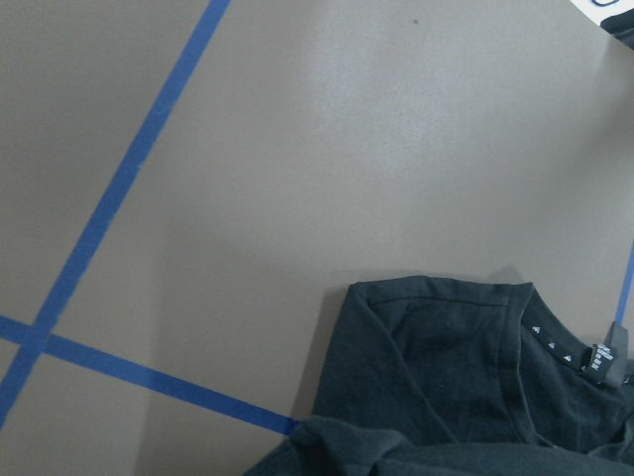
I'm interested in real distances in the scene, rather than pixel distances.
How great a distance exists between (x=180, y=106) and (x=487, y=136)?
8.87 inches

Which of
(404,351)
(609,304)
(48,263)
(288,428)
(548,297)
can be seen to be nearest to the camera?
(48,263)

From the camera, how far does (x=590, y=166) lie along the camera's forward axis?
394 mm

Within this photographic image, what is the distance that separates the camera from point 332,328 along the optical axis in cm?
28.9

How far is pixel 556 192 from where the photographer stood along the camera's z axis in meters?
0.375

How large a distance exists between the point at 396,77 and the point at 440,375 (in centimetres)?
20.7

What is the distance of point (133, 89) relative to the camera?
252mm

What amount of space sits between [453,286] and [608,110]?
9.33 inches

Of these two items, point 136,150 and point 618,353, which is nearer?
point 136,150

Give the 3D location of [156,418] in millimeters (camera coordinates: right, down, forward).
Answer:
(-86, 95, 245)

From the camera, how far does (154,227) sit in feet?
0.824

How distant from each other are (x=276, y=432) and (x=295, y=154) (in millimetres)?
167

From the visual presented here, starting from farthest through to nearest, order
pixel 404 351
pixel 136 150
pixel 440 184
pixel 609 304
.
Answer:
pixel 609 304 → pixel 440 184 → pixel 404 351 → pixel 136 150

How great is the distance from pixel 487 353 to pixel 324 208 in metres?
0.158

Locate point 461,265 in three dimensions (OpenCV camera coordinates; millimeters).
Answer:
(104, 18, 333)

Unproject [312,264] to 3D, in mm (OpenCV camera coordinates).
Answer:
(-3, 15, 286)

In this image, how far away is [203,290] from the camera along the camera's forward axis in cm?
25.9

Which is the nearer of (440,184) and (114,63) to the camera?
(114,63)

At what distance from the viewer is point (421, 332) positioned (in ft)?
1.011

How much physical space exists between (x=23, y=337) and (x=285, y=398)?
142 millimetres

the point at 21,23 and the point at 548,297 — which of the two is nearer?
the point at 21,23

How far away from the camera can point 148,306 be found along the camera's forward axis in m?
0.247

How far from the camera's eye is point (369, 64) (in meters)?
0.313
